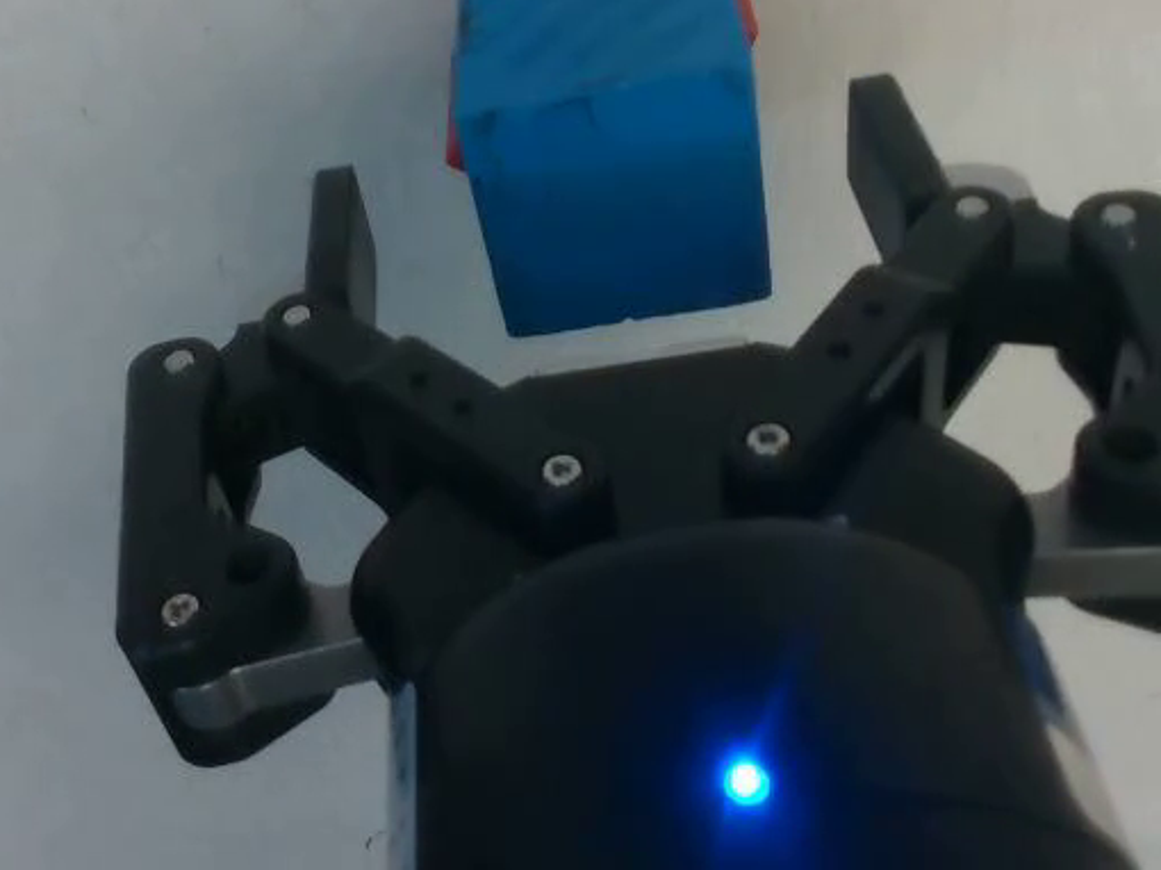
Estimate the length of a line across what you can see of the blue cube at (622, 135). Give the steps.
Real span ≈ 4.7 cm
Edge pixels: (464, 162), (756, 113)
Span in pixels = √((756 - 464)² + (162 - 113)²) = 296 px
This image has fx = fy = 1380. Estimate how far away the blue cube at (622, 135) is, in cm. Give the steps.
Depth = focal length · real span / span in pixels = 1380 · 4.7 / 296 = 21.9 cm
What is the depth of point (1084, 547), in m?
0.15
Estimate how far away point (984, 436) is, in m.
0.40
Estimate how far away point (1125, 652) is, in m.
0.46
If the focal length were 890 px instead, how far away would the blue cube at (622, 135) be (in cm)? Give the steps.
Depth = focal length · real span / span in pixels = 890 · 4.7 / 296 = 14.1 cm
